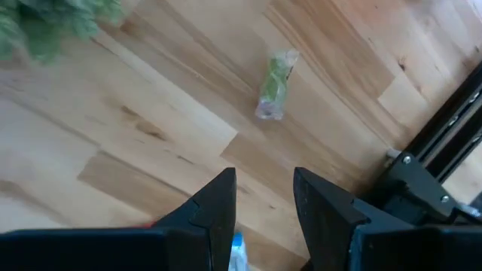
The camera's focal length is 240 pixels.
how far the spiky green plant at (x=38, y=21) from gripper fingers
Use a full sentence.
Right now, the spiky green plant at (x=38, y=21) is 8.9 inches from the gripper tips.
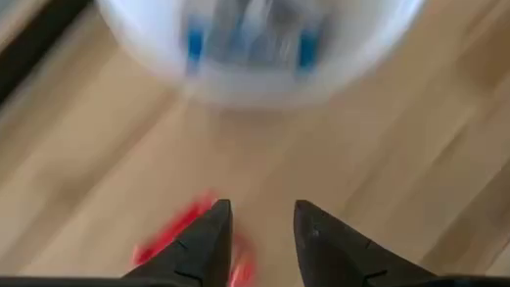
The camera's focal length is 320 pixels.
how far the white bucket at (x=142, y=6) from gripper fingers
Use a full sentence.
Right now, the white bucket at (x=142, y=6) is 4.4 inches from the gripper tips.
